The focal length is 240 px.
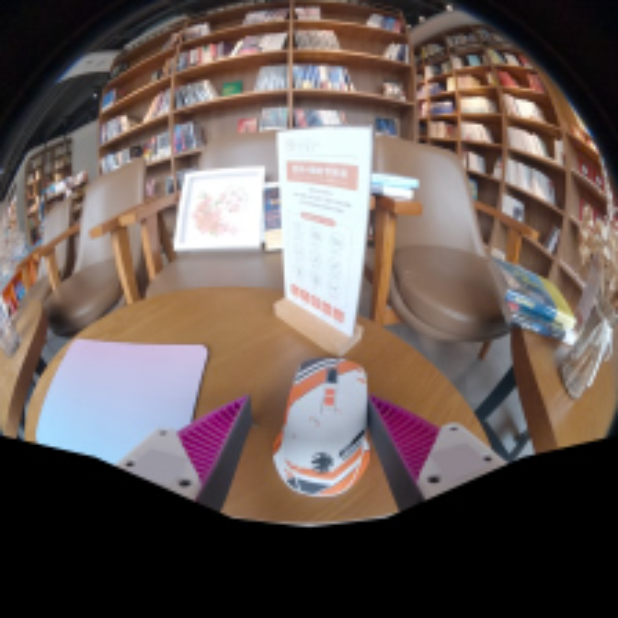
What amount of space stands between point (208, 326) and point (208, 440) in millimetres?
202

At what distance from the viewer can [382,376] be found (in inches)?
8.88

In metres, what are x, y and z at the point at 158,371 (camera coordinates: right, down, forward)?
(-0.161, 0.068, 0.216)

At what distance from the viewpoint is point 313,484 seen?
0.121 m

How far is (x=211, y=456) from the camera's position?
8.5cm

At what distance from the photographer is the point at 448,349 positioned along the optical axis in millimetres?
972

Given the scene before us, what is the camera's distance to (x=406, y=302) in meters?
0.570

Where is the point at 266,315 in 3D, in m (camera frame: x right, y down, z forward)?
(-0.053, 0.010, 0.299)

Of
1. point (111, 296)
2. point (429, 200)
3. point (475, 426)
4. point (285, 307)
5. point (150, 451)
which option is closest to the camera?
point (150, 451)

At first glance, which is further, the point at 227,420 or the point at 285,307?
the point at 285,307

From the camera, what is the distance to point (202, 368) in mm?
224

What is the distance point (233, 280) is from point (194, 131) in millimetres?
1496

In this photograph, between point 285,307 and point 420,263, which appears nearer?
point 285,307

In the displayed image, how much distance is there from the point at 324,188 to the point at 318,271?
82mm

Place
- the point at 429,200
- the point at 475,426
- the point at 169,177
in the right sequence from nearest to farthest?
the point at 475,426 < the point at 429,200 < the point at 169,177

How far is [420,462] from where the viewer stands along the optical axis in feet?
0.243

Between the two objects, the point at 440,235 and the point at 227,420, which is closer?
the point at 227,420

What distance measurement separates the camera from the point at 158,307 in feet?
1.014

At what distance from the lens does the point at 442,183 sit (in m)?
0.722

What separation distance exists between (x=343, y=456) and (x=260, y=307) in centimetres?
22.6

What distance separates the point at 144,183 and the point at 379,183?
861mm

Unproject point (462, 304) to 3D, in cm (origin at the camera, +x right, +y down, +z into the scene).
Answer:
(35.7, -0.7, 48.2)

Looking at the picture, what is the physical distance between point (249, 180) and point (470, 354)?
3.814 feet
